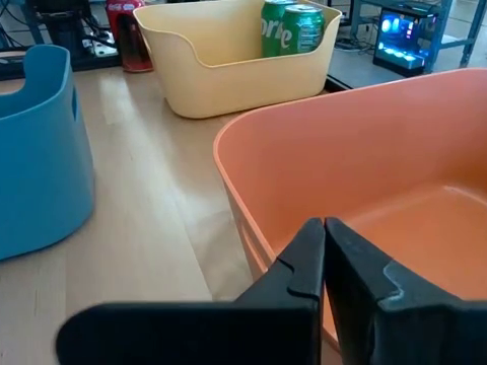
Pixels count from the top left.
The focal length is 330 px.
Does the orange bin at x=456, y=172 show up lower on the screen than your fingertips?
No
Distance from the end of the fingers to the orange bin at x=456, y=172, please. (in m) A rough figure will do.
About 0.27 m
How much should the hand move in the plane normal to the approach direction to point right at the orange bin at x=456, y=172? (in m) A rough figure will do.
0.15 m right and 0.05 m down
